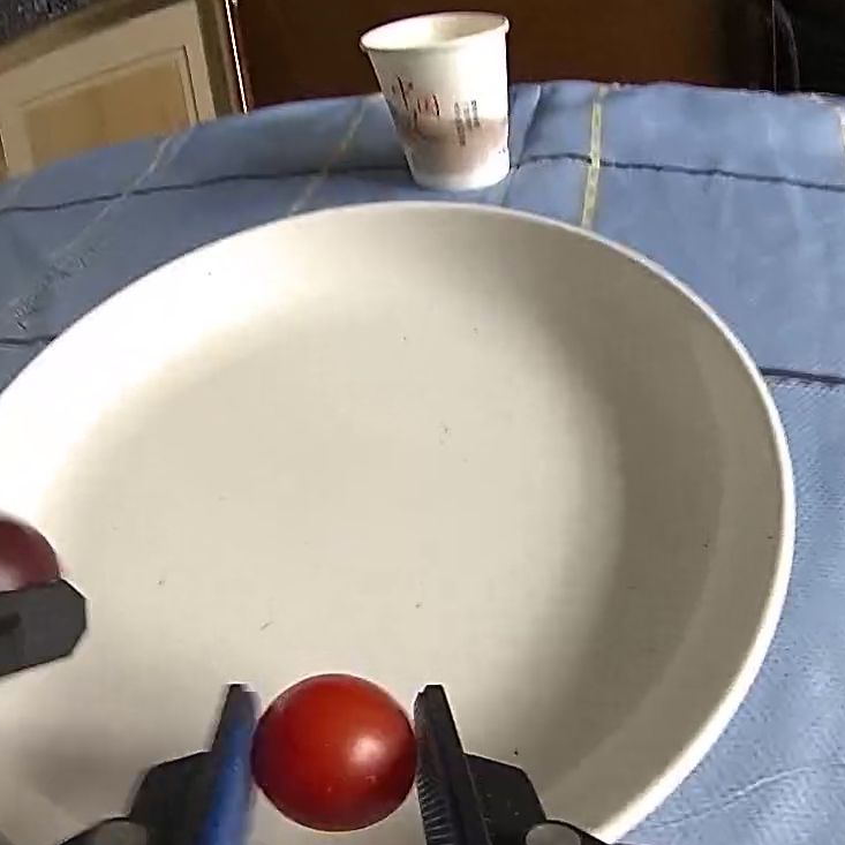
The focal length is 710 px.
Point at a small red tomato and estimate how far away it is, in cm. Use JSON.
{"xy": [334, 748], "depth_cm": 10.2}
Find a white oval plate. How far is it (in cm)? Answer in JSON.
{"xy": [405, 446], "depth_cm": 22.1}
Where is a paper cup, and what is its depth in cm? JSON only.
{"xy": [437, 67], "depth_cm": 27.6}
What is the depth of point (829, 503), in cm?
17.4
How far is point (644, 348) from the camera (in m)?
0.199
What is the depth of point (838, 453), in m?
0.183
